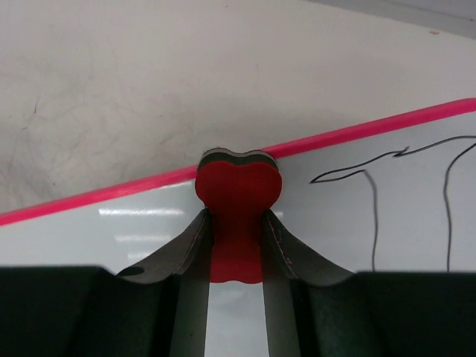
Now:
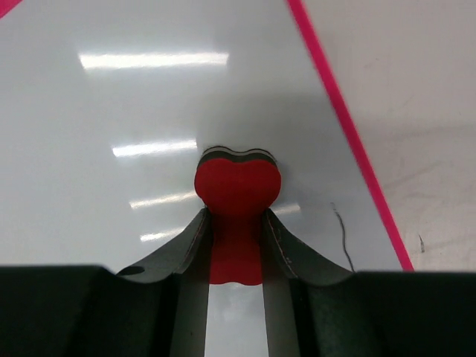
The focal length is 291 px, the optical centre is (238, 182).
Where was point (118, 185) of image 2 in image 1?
hidden
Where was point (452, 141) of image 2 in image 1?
out of view
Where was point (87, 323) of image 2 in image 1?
on the gripper
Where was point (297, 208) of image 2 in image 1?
hidden
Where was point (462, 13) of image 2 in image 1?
out of view
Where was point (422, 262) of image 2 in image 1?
hidden
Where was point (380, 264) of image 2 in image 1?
hidden
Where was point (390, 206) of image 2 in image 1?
hidden
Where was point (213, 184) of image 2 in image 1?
moved
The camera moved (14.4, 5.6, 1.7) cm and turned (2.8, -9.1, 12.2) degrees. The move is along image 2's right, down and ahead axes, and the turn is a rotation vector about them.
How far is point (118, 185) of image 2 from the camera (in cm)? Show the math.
Match in image 1: hidden, so can't triangulate
Depth ≈ 15.6 cm
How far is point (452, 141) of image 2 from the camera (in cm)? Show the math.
Match in image 1: out of view, so can't triangulate
Depth ≈ 21.6 cm
